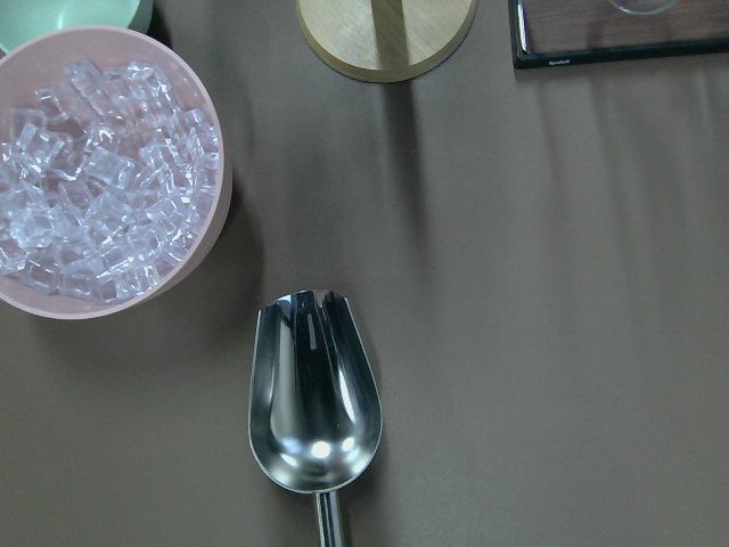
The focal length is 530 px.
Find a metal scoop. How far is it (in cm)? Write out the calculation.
Location: (314, 413)
Edge pixels: (314, 291), (314, 496)
Size in pixels = 496 - 291 = 205 px
Actual size ≈ 15.0 cm
Depth = focal length × actual size / size in pixels = 530 × 15.0 / 205 = 38.8 cm
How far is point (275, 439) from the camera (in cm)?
38.2
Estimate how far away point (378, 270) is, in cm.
42.1
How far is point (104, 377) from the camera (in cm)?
43.4
